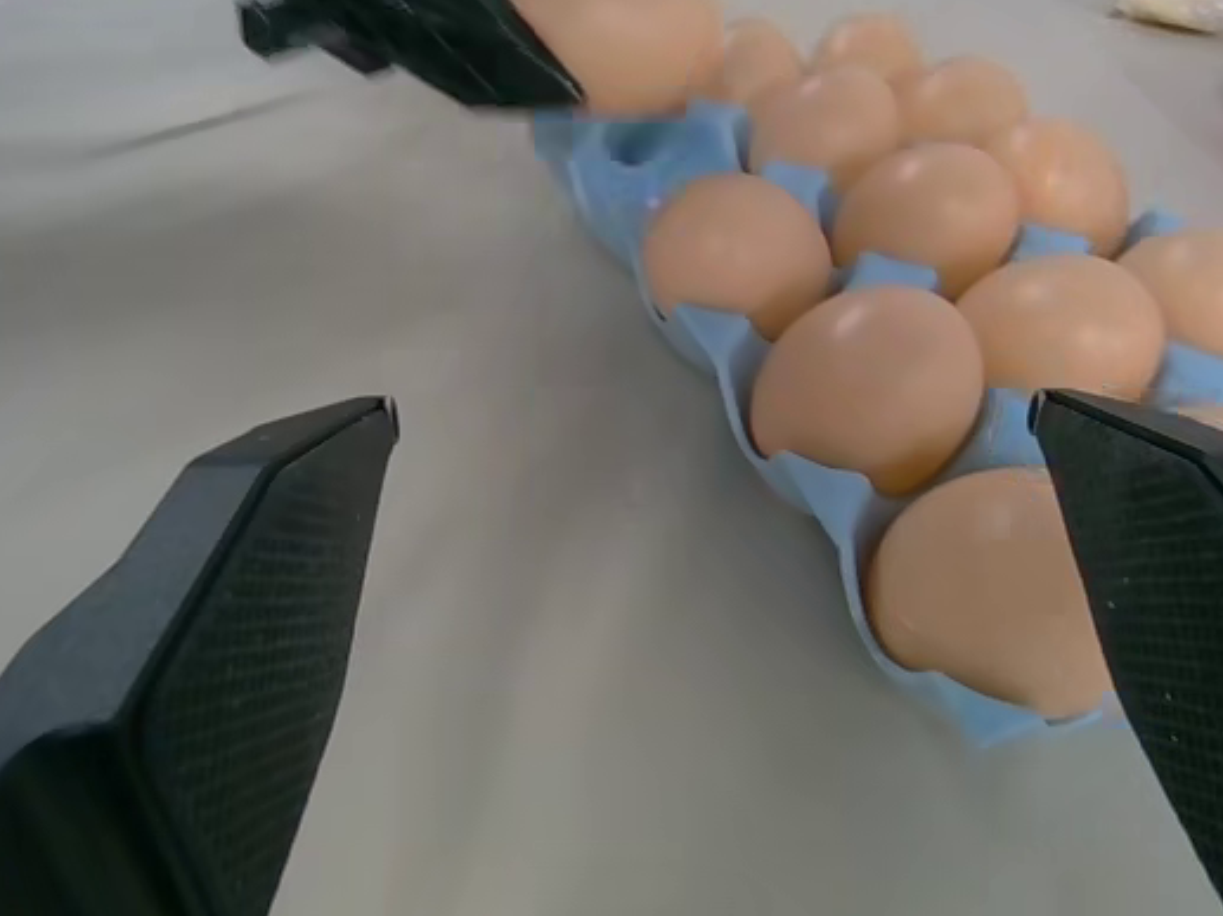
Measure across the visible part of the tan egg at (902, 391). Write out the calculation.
True size ≈ 4.2 cm
Edges: (773, 350), (976, 415)
Size in the image = sqrt((976 - 773)^2 + (415 - 350)^2) = 213 px
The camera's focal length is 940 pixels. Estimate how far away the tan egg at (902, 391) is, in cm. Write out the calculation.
Distance = focal length * true size / size in the image = 940 * 4.2 / 213 = 18.5 cm
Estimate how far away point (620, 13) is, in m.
0.23
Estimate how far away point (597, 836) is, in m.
0.15
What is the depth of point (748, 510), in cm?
21.4
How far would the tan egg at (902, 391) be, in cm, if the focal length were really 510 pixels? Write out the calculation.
Distance = focal length * true size / size in the image = 510 * 4.2 / 213 = 10.1 cm
